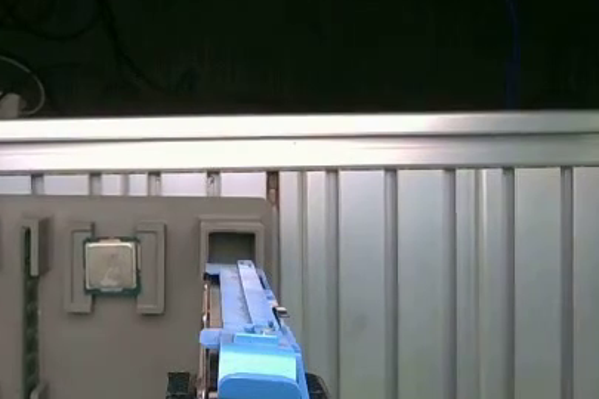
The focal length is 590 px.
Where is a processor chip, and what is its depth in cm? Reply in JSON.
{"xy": [113, 265], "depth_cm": 37.6}
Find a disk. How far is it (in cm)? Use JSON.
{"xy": [249, 356], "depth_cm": 13.7}
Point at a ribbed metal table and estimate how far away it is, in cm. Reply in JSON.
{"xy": [481, 299], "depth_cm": 39.6}
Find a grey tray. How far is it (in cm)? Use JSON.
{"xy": [58, 373], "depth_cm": 39.0}
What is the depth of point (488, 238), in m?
0.395
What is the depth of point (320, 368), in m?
0.397
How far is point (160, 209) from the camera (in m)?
0.388
